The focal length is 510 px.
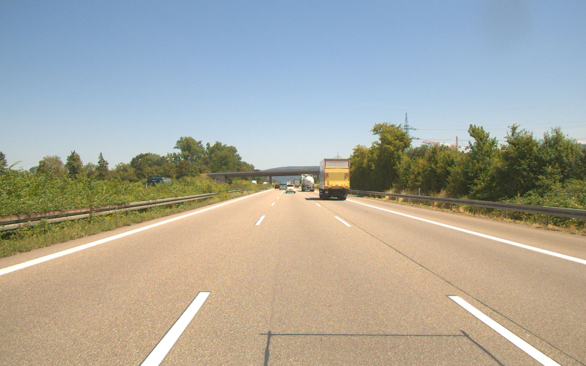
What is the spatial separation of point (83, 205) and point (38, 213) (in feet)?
9.59

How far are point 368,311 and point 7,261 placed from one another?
7274 mm

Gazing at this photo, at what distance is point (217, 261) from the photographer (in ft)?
33.0

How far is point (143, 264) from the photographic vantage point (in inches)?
378

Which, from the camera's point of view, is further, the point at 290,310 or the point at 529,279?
the point at 529,279

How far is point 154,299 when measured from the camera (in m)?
6.70

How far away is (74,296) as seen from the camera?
697 cm

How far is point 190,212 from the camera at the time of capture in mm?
26390

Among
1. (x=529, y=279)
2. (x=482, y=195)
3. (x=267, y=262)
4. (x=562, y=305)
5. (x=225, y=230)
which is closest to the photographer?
(x=562, y=305)

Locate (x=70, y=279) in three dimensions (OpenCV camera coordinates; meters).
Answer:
(-3.46, 1.44, 8.02)

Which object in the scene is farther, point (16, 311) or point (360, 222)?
point (360, 222)

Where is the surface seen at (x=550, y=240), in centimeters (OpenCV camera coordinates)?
(727, 155, 1440)

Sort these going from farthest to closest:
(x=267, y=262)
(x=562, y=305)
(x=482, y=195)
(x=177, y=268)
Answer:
(x=482, y=195) > (x=267, y=262) > (x=177, y=268) > (x=562, y=305)

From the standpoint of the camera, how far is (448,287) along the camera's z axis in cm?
770

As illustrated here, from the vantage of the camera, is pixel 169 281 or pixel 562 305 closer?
pixel 562 305

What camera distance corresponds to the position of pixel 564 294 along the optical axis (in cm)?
730

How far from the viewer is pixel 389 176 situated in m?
65.3

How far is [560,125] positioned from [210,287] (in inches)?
1081

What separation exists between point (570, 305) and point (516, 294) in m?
0.73

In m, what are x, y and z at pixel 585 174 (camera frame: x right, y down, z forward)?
(14.84, -0.42, 25.82)

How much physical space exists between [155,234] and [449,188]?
97.2 feet

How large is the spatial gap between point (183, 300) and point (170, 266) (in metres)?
2.92

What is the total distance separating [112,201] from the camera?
60.0 feet
